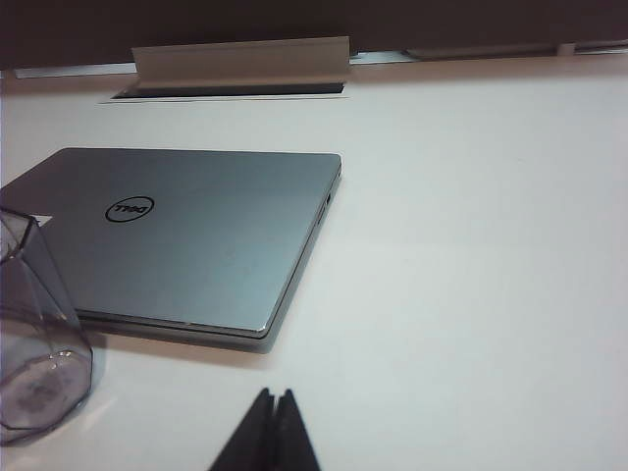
The spot at pixel (412,253) sits 0.328 metres from the camera.
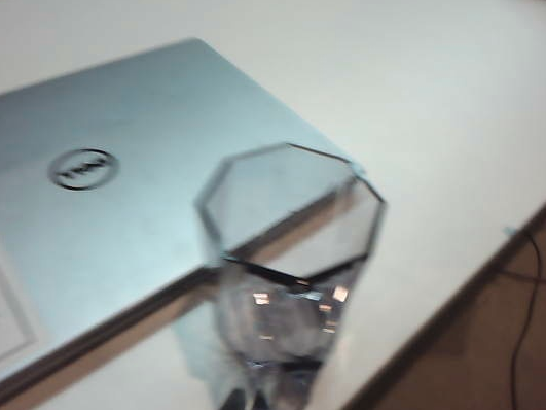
The spot at pixel (145,264) sits 0.273 metres from the camera.
